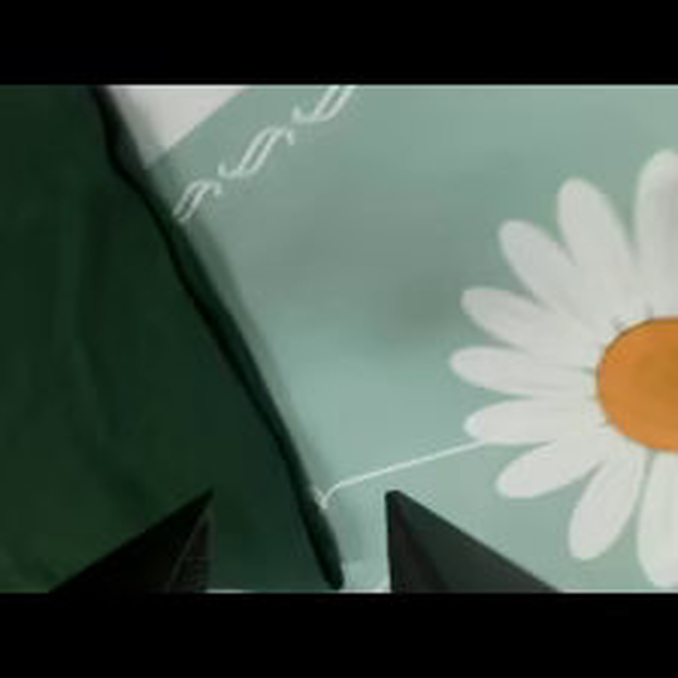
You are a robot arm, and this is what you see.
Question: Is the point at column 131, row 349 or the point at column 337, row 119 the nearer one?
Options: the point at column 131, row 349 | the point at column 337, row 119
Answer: the point at column 337, row 119

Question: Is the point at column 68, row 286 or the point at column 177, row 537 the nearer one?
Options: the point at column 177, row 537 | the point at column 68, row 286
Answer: the point at column 177, row 537

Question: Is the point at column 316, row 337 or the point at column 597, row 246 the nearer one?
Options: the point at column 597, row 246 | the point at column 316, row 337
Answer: the point at column 597, row 246

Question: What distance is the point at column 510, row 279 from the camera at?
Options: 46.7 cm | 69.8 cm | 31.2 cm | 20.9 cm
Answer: 20.9 cm

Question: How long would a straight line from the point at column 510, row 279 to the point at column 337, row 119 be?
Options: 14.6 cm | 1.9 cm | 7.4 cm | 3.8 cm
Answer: 7.4 cm

